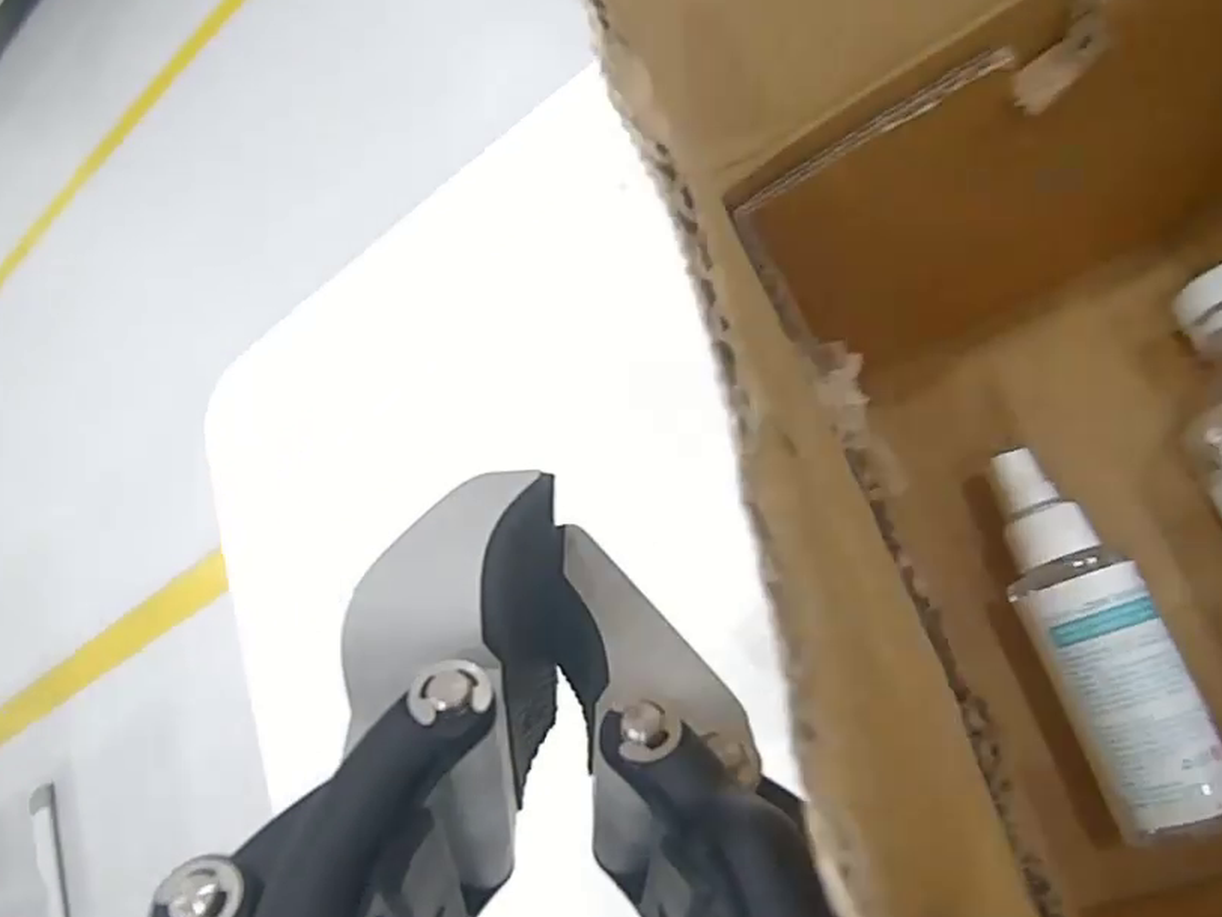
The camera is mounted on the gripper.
physical length of the small white spray bottle - 14.0 centimeters.
width (the small white spray bottle) - 3.9 centimeters.
the small white spray bottle depth (from camera) - 23.2 centimeters.
